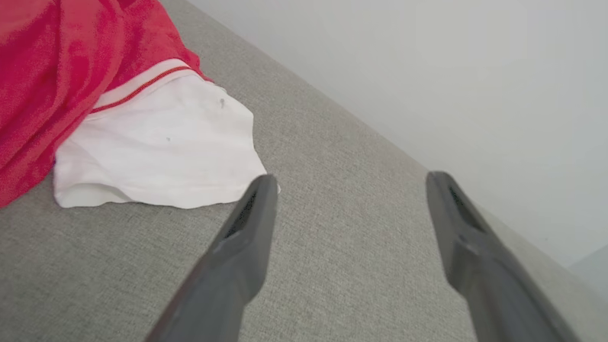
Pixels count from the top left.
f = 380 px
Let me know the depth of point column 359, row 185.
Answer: Estimated at 33.3 centimetres.
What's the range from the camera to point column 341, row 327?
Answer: 24.4 centimetres, roughly.
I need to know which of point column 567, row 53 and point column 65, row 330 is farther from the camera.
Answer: Point column 567, row 53 is more distant.
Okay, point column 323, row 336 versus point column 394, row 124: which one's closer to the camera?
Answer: Point column 323, row 336, it seems.
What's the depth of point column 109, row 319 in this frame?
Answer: About 19.6 centimetres.
